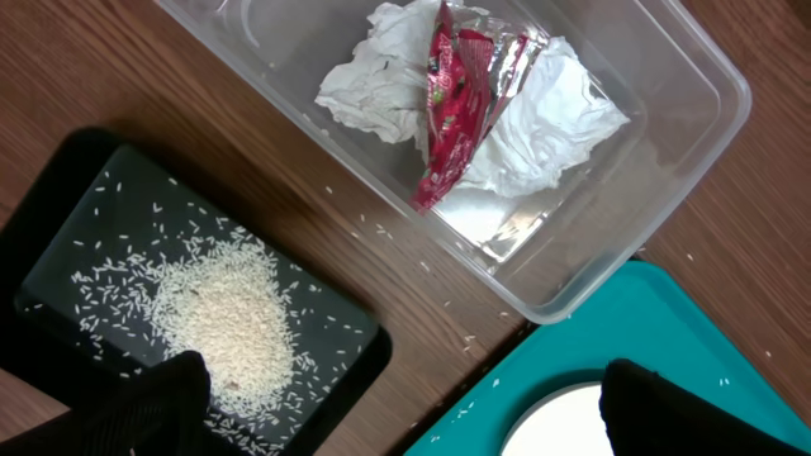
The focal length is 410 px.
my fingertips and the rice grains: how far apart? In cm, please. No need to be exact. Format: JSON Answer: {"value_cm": 28}
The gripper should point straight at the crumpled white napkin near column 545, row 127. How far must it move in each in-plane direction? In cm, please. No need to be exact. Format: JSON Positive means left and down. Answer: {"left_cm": -10, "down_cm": 0}
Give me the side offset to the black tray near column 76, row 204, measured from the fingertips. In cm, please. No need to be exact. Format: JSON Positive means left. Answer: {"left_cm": 25}
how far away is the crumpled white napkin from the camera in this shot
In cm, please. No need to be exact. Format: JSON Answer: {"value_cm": 31}
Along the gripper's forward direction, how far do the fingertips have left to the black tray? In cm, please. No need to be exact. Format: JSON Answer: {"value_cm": 22}
